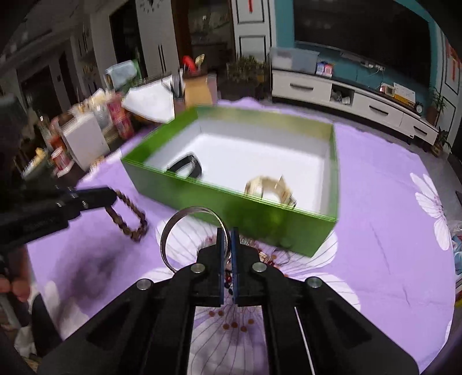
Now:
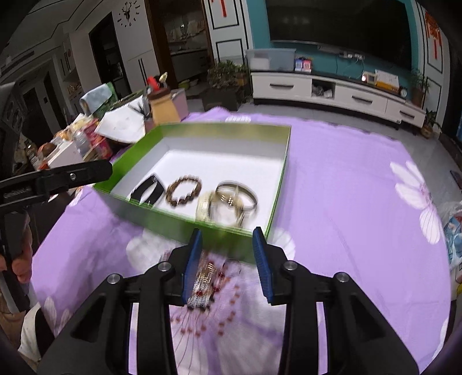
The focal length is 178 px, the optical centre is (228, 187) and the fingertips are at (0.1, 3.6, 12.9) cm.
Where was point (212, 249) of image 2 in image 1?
[259, 237]
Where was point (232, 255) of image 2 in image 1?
[280, 243]
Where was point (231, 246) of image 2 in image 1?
[281, 233]
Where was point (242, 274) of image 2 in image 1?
[289, 264]
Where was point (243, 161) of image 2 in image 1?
[281, 152]
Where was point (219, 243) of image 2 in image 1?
[270, 228]
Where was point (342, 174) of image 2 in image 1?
[373, 177]
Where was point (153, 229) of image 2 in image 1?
[190, 207]
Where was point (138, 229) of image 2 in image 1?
[169, 210]
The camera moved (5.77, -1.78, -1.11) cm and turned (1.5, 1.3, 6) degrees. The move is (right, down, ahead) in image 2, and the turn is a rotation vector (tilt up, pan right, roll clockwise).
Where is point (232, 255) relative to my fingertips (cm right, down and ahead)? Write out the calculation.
In image 1: (280, 243)
Lens distortion: too large to triangulate
Depth by eye ≈ 18.6 cm
Right of the camera ≈ 0.4 cm
Down from the camera ≈ 7.4 cm
From the fingertips = (right, down, depth) - fingertips = (0.4, 7.4, 18.6) - (0.1, 3.6, 12.9) = (0.3, 3.8, 5.7) cm
Would the fingertips close on that exact spot? no
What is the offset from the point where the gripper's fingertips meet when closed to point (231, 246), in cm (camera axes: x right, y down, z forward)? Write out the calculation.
In image 1: (281, 233)
Lens distortion: too large to triangulate
Depth by eye ≈ 16.9 cm
Right of the camera ≈ 0.3 cm
Down from the camera ≈ 5.8 cm
From the fingertips = (right, down, depth) - fingertips = (0.3, 5.8, 16.9) - (0.1, 3.6, 12.9) = (0.2, 2.2, 4.0) cm
Would the fingertips close on that exact spot? no
